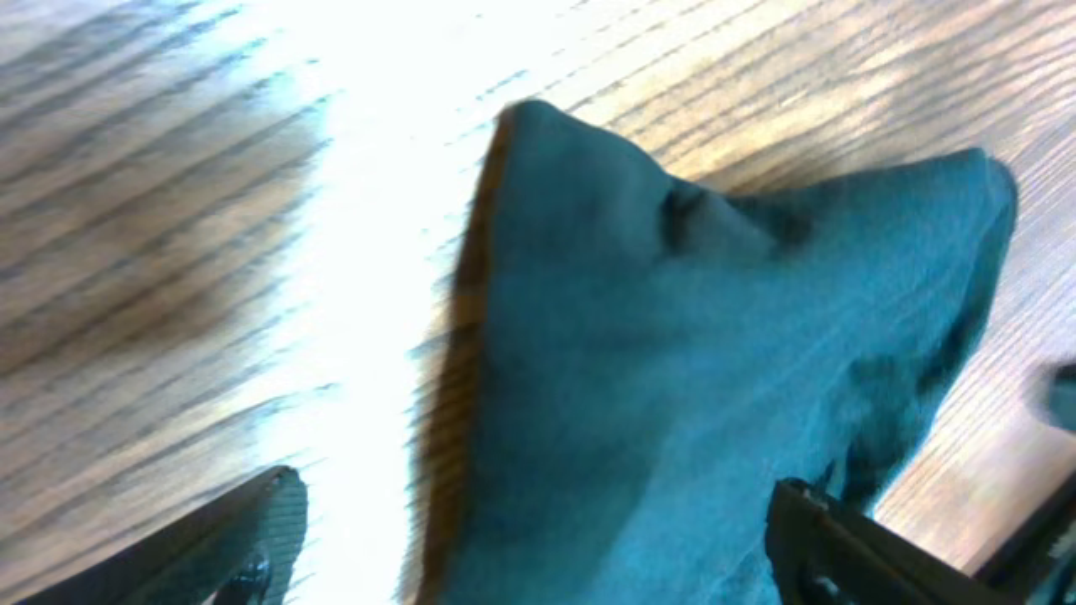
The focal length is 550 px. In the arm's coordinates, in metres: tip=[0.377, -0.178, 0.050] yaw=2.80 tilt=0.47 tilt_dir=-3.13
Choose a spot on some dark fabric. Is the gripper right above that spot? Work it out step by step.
Dark fabric: pixel (730, 336)
Where the gripper would land: (443, 372)
Offset right in the picture: about 0.089 m
Offset up in the picture: about 0.001 m
Picture right, in the arm's axes = (cos(yaw), sin(yaw)) = (cos(2.80), sin(2.80)) = (-0.942, 0.335)
Picture up, in the arm's axes = (-sin(yaw), cos(yaw)) = (-0.335, -0.942)
Move = offset right * picture right + offset up * picture up = 0.089 * (-0.942, 0.335) + 0.001 * (-0.335, -0.942) = (-0.084, 0.029) m
Target = tip + move = (0.377, -0.178) + (-0.084, 0.029) = (0.293, -0.149) m
Length of the move = sqrt((-0.084)^2 + 0.029^2) = 0.089 m
Lined up (within 0.02 m)? 0.089 >= 0.02, so no
